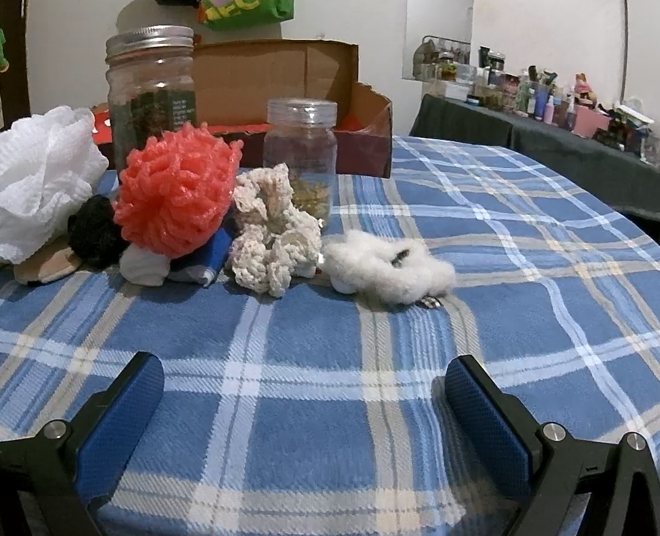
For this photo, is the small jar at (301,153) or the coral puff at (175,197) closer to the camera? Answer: The coral puff.
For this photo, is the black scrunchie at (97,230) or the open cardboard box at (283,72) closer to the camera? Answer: The black scrunchie.
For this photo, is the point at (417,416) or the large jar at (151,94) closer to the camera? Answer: The point at (417,416).
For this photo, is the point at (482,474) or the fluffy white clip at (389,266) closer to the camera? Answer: The point at (482,474).
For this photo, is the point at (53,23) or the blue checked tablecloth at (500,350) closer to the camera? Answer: The blue checked tablecloth at (500,350).
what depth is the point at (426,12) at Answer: 106.4 centimetres.
